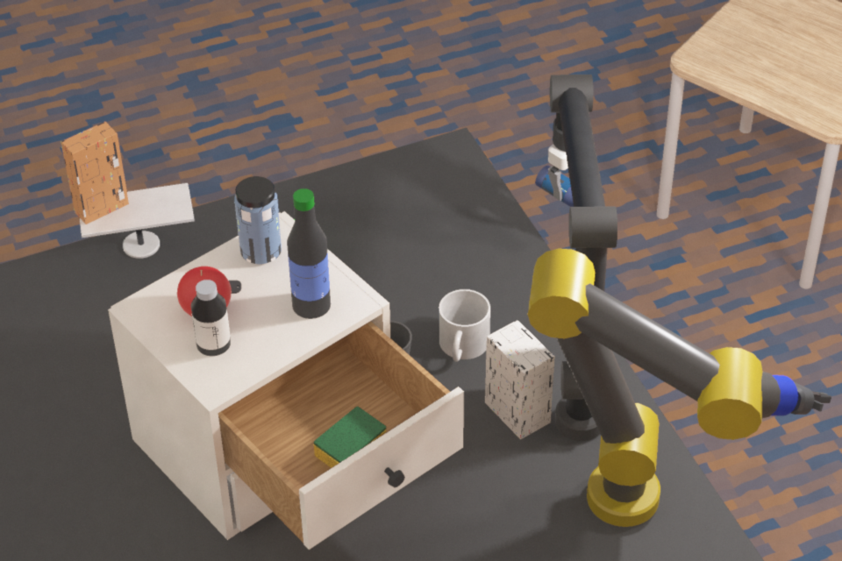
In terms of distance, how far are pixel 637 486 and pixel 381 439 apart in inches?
18.30

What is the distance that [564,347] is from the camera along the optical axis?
8.909 feet

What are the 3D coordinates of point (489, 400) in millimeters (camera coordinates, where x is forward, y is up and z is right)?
(3116, -201, 116)

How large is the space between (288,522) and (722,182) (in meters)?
2.004

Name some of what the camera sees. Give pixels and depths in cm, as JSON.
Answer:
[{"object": "jar", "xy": [258, 220], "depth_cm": 285.5}, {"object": "bottle", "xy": [308, 260], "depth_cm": 275.7}]

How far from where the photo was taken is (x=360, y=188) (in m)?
3.513

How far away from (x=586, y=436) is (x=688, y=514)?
21.7cm

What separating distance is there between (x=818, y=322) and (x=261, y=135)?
4.676 ft

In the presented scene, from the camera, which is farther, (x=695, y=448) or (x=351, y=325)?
(x=695, y=448)

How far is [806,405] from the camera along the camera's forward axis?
8.745 feet

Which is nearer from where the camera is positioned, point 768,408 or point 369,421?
point 768,408

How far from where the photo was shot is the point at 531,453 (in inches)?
120.46

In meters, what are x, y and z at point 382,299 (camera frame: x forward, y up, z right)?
(2.874, -0.029, -0.059)

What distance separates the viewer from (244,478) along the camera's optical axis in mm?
2807

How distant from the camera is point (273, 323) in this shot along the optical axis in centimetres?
284.1

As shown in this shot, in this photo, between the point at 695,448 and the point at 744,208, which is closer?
the point at 695,448

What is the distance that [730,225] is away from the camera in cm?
432.2

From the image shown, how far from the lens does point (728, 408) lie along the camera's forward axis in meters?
2.559
